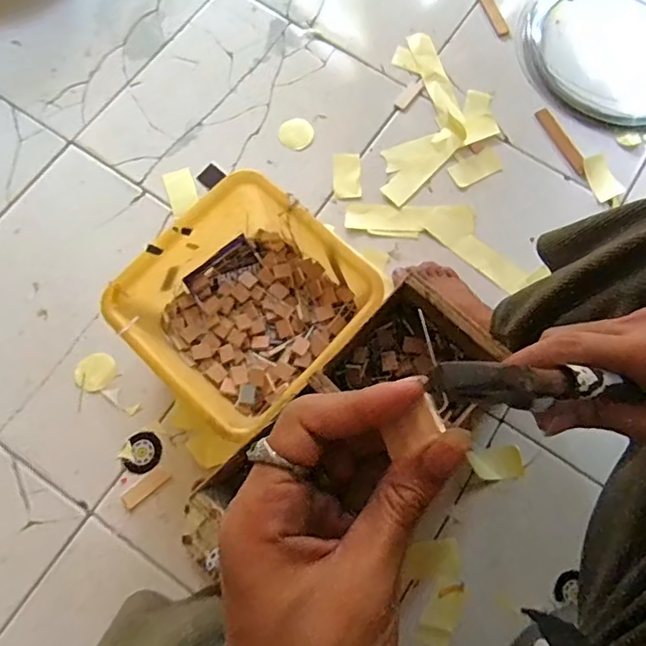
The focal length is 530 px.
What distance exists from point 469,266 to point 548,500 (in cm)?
34.6

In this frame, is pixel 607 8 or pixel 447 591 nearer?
pixel 447 591

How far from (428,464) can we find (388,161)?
71.5 centimetres

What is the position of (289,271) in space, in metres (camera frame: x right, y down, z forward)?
(-0.043, -0.075, 0.761)

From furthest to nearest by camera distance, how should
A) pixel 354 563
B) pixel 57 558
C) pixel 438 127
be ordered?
pixel 438 127, pixel 57 558, pixel 354 563

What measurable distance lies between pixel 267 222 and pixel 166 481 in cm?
38.3

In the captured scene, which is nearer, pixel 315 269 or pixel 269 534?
pixel 269 534

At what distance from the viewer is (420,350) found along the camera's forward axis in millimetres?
646

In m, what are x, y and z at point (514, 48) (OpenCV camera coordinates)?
(0.337, -0.481, 0.855)

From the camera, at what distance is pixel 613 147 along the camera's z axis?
810mm

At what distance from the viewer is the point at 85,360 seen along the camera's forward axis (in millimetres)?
797

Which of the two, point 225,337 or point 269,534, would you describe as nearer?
point 269,534

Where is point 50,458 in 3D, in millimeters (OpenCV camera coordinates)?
(-357, 176, 778)

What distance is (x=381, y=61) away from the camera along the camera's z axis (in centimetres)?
87.2

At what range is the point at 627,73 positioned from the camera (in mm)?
840

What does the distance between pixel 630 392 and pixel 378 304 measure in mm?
412

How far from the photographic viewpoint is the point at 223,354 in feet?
2.419

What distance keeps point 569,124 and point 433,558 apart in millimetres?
702

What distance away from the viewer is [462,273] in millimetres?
777

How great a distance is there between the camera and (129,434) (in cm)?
77.3

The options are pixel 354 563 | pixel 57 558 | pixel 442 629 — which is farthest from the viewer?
pixel 57 558

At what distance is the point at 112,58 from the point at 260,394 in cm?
62.9

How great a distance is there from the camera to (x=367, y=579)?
188mm
